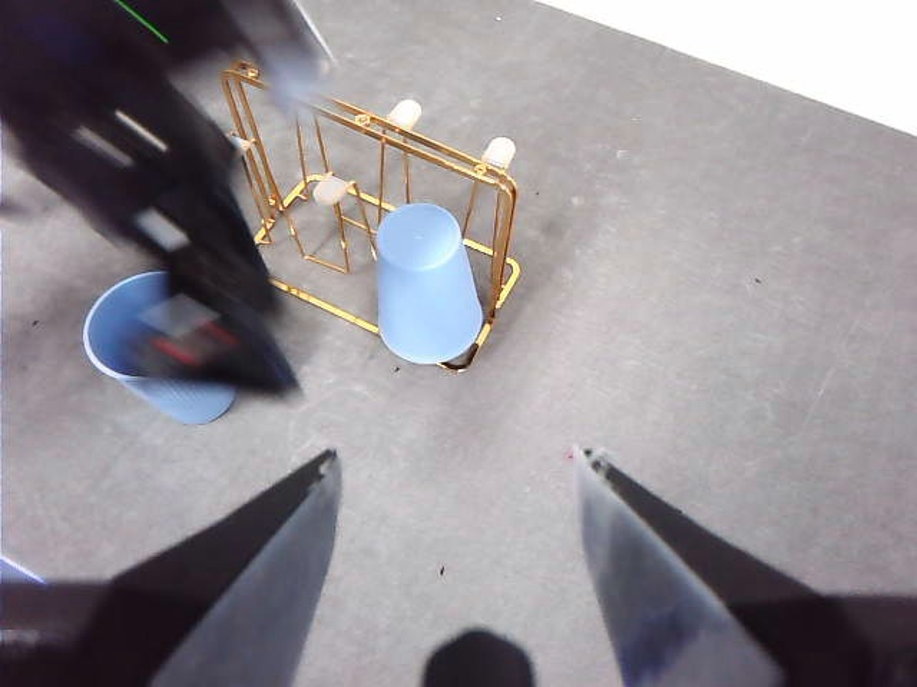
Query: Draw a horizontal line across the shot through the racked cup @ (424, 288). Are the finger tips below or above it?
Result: below
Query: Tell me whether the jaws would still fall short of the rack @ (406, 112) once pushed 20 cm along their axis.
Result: yes
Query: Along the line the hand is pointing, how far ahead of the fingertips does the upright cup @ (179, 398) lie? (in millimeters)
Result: 289
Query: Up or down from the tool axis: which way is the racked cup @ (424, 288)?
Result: down
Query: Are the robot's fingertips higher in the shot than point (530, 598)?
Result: yes
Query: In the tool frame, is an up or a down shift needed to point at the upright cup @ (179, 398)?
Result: down
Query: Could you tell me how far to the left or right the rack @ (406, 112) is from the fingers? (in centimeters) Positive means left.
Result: 4.8
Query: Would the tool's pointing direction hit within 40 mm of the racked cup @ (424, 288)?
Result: no
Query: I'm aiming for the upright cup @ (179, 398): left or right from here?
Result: left
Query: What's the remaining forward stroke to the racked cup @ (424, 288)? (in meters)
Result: 0.287
